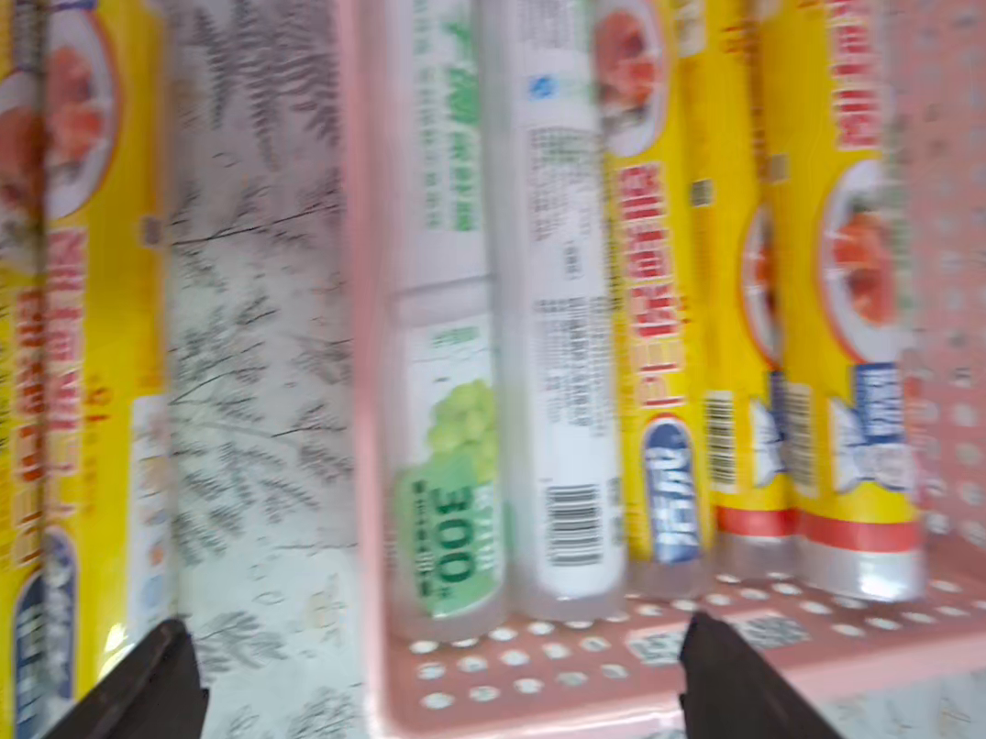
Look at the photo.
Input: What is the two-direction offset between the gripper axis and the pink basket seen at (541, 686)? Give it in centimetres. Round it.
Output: Right by 3 centimetres and down by 11 centimetres
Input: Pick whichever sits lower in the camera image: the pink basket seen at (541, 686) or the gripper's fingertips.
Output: The pink basket seen at (541, 686)
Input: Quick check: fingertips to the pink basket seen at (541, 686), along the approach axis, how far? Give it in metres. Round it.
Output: 0.06 metres
